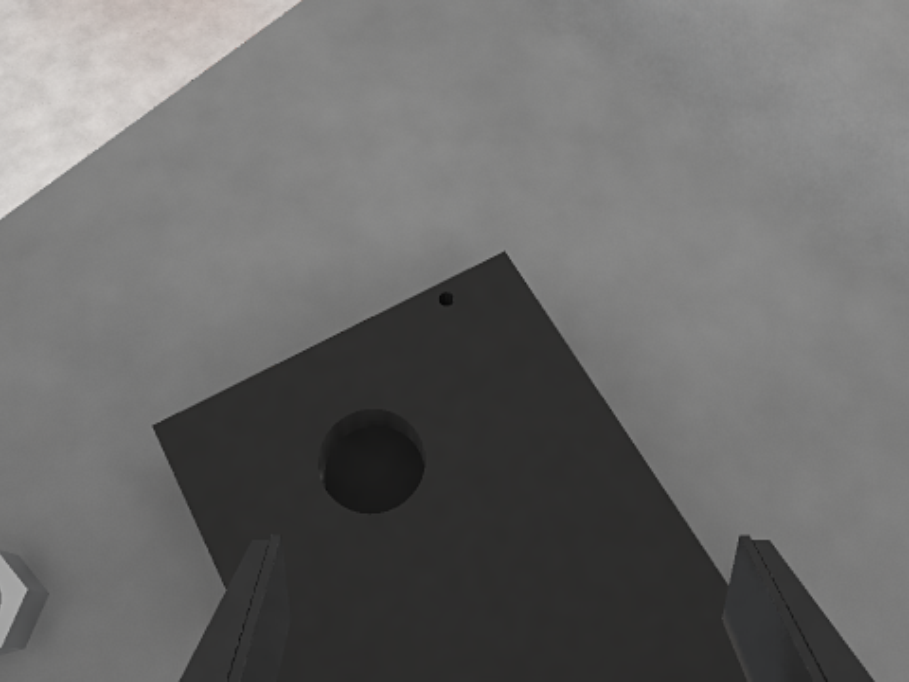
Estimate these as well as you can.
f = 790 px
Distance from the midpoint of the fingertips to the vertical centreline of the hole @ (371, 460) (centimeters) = 7.2
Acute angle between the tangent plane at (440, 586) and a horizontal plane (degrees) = 0
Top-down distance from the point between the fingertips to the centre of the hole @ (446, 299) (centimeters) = 13.7
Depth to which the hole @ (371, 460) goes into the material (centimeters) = 2.5
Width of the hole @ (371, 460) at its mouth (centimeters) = 4.3
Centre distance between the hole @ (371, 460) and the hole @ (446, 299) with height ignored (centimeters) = 7.8
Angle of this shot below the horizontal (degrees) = 67
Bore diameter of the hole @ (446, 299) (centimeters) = 0.7
